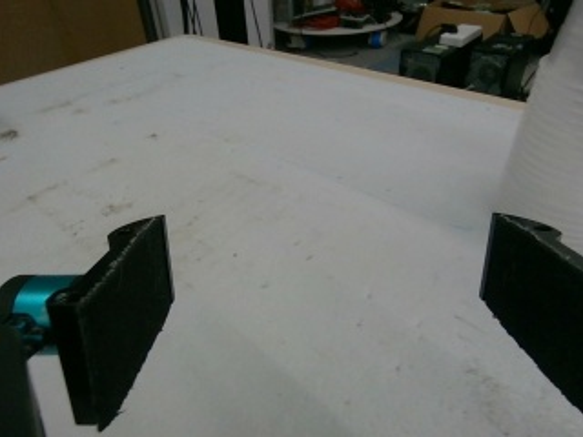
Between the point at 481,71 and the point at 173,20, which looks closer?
the point at 481,71

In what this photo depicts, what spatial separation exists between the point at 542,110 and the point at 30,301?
0.23 m

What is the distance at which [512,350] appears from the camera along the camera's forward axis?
17.9 centimetres

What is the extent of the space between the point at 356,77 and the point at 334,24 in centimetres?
256.0

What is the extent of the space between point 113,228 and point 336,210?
150 mm

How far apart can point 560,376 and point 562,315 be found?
12 mm

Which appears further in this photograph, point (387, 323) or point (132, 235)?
point (387, 323)

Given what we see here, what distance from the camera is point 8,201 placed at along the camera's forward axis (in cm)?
29.6

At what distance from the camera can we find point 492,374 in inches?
6.73

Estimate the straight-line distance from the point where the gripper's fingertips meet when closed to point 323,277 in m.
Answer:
0.11

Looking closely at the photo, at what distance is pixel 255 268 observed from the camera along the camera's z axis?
22.8cm

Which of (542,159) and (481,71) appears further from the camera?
(481,71)

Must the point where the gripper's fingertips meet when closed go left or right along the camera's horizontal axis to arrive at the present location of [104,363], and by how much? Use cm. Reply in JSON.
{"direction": "left", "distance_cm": 3.9}

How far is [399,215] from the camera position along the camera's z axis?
0.26 meters

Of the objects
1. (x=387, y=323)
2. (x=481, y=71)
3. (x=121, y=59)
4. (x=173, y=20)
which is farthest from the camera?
(x=173, y=20)

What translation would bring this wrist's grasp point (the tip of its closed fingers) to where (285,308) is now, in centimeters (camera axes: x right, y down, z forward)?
(-1.0, 4.0, 9.1)

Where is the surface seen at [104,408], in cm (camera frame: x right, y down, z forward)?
(-3.3, 3.3, 6.8)

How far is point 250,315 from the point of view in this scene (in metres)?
0.20

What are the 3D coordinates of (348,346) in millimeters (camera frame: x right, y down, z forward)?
(27, 60, 185)

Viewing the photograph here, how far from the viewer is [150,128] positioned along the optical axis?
1.262 feet

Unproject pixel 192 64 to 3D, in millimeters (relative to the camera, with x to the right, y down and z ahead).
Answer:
(-137, -212, 540)

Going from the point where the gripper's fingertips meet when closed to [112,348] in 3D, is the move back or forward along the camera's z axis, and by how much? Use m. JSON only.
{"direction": "back", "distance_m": 0.042}

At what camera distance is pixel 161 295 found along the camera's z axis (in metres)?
0.09

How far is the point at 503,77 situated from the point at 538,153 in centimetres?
157.4

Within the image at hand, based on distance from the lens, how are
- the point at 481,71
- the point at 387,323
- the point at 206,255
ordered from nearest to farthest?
1. the point at 387,323
2. the point at 206,255
3. the point at 481,71

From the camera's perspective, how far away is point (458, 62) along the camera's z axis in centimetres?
154.2

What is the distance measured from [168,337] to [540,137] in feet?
0.71
